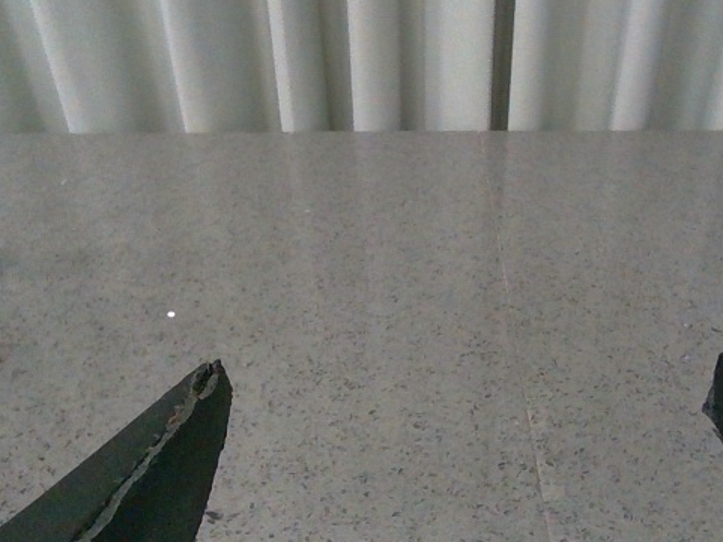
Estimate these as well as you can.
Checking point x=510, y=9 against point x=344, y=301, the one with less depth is point x=344, y=301.
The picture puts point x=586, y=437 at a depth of two hundred ninety-six millimetres.
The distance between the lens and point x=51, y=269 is four hundred fifty-nine millimetres.
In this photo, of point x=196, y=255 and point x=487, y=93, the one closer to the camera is point x=196, y=255.
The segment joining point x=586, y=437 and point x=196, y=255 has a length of three hundred eight millimetres.
